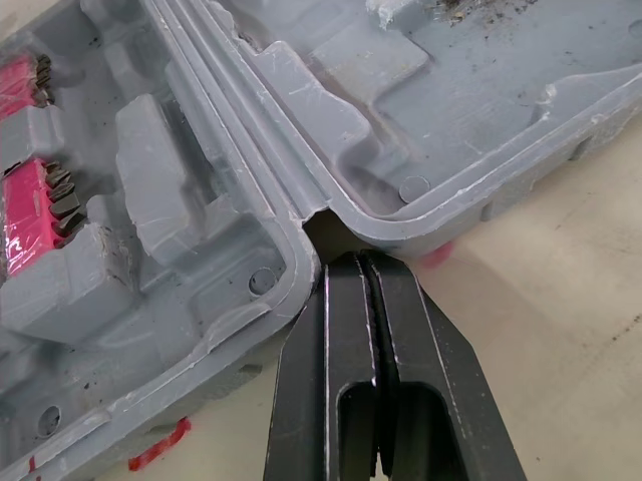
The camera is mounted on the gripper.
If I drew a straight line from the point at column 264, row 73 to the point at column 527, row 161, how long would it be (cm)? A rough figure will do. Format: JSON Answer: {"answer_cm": 8}
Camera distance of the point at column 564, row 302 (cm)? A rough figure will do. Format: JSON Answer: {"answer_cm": 9}
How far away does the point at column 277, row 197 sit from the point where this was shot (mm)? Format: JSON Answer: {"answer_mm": 91}
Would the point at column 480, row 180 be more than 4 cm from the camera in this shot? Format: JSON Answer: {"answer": true}
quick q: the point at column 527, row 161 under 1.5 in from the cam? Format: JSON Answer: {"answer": false}
